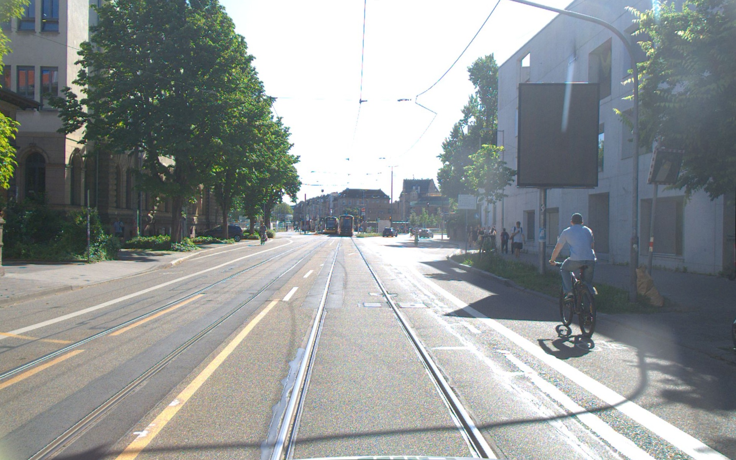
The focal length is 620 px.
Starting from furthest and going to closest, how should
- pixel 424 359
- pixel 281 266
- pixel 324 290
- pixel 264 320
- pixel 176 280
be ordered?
pixel 281 266 → pixel 176 280 → pixel 324 290 → pixel 264 320 → pixel 424 359

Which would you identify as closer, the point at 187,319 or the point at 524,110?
the point at 187,319

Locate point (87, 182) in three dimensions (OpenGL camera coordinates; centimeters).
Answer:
(-1904, 279, -4111)

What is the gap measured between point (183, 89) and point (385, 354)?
33287mm

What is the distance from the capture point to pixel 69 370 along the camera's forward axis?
6497mm

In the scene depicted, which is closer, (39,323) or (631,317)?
(39,323)

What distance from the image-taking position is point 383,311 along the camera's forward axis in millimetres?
11776

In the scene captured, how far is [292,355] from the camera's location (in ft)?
24.7

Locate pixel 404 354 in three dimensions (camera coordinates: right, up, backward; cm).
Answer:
(37, -152, -765)

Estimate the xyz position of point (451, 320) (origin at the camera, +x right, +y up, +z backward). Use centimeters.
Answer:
(134, -155, -1064)

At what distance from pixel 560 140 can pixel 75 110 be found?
1070 inches

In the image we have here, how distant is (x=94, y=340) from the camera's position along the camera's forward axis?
832 centimetres

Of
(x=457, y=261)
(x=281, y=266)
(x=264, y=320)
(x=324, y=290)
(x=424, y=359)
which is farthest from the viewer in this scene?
(x=457, y=261)

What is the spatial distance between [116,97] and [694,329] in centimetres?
3324

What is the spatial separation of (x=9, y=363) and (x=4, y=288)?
30.8 feet

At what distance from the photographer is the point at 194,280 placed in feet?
61.5

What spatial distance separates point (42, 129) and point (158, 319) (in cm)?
3198

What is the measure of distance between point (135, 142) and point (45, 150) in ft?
23.3

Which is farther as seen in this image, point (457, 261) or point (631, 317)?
point (457, 261)

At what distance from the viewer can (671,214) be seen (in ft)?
74.9

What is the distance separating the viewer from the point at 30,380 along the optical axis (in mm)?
6021

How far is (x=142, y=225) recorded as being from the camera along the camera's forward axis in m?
47.4

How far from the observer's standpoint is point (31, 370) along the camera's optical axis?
6574 millimetres
